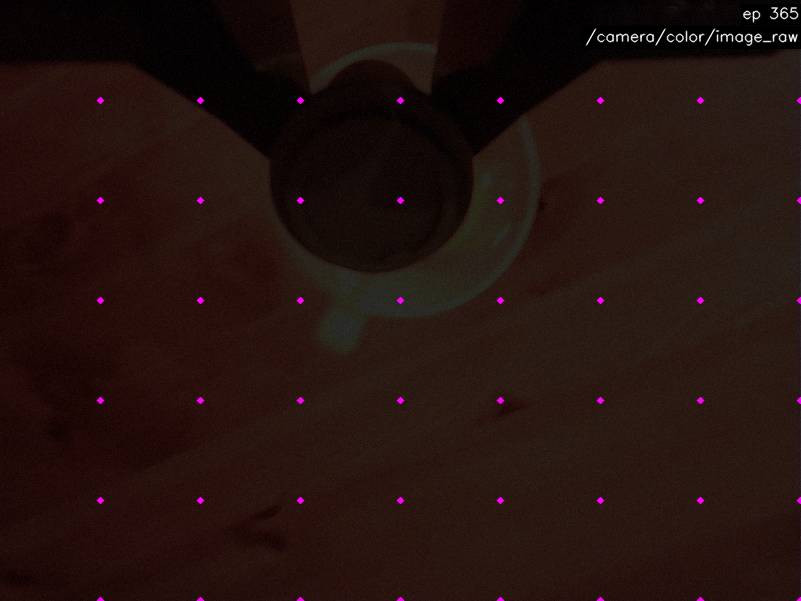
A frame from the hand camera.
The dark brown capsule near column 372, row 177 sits four inches from the camera.
